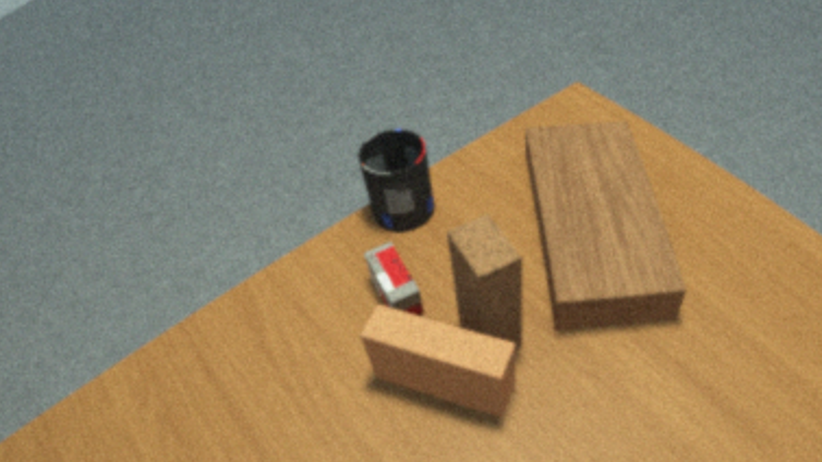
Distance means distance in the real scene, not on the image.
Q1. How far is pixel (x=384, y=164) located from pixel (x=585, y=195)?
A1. 19.9 cm

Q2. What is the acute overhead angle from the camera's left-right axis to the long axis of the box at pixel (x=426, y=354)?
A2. 24 deg

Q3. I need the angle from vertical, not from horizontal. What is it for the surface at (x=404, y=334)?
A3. 89 deg

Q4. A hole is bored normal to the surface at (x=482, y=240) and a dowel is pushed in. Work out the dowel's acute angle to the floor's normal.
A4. 0 deg

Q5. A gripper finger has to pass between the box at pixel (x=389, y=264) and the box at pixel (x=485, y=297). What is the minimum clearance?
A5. 3.2 cm

